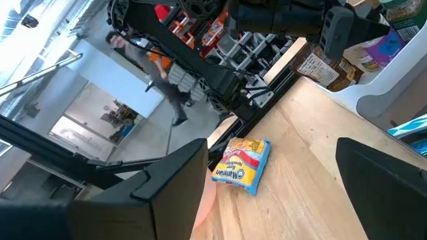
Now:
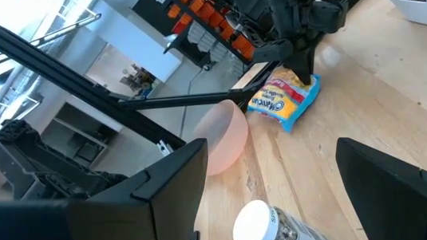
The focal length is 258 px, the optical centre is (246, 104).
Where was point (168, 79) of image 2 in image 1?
[150, 114]
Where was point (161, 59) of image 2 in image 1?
[143, 96]
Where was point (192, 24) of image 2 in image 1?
[172, 66]
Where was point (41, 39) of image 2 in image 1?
[19, 82]
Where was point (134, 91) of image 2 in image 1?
[115, 127]
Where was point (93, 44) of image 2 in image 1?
[74, 82]
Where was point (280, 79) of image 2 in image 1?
[238, 149]
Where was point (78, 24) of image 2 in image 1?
[58, 65]
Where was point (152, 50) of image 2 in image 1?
[133, 87]
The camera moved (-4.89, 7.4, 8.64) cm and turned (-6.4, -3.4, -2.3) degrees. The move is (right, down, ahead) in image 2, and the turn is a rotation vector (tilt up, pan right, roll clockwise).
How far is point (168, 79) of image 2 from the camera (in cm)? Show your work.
In image 1: (150, 114)
Lens distortion: small
With the camera's turn undone = (150, 114) rotated by (6.4, 3.4, 2.3) degrees = (167, 82)
Parallax in y = 82 - 79 = 3 px, too small to triangulate
Depth by eye ≈ 526.3 cm
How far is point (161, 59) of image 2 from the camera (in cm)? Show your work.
In image 1: (143, 96)
Lens distortion: small
With the camera's turn undone = (143, 96) rotated by (6.4, 3.4, 2.3) degrees = (160, 64)
Parallax in y = 64 - 59 = 5 px, too small to triangulate
Depth by eye ≈ 510.3 cm
